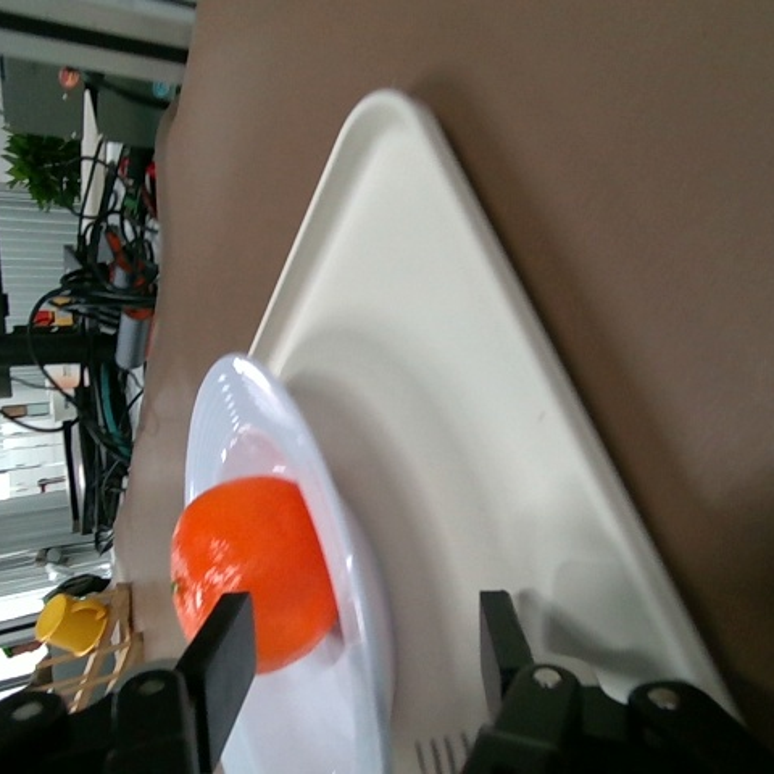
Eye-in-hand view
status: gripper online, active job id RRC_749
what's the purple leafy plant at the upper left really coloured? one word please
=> green
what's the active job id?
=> the active job id is RRC_749.
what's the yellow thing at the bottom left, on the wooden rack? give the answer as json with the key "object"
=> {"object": "mug"}
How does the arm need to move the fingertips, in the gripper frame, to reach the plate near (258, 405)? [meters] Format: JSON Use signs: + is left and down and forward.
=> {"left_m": 0.05, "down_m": -0.04, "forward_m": 0.08}
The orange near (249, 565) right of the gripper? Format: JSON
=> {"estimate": false}
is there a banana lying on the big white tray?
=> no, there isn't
